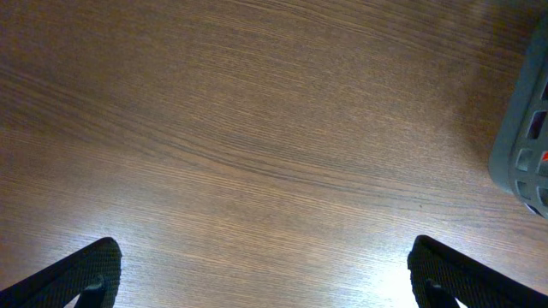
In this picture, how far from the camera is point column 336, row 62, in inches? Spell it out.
eleven inches
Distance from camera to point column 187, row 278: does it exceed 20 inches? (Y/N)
N
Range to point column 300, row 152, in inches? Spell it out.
twelve inches
